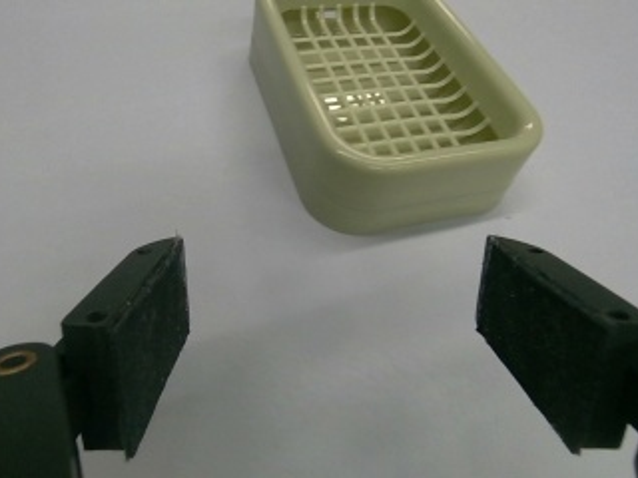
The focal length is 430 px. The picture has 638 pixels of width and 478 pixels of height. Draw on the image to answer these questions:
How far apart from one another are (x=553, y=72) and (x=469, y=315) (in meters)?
0.166

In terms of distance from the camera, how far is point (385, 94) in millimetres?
178

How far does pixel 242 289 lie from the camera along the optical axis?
0.139 metres

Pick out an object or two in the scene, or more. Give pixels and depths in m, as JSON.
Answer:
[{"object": "green soap dish", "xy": [389, 104], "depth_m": 0.175}]

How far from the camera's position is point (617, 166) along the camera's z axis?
8.05 inches

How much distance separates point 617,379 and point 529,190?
0.433 feet

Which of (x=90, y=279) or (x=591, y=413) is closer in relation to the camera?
(x=591, y=413)

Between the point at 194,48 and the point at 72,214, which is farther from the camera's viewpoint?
the point at 194,48

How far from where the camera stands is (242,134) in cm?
17.9

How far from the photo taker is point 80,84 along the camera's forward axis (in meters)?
0.181

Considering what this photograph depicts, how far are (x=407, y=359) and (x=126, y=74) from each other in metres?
0.169

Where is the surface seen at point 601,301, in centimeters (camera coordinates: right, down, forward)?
(4.5, 1.0, 7.3)

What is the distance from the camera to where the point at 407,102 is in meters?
0.177

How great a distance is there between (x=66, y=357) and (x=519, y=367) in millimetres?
82

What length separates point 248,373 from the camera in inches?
4.92

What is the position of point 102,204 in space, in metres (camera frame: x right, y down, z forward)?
(-0.077, -0.012, 0.149)

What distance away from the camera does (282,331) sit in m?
0.134
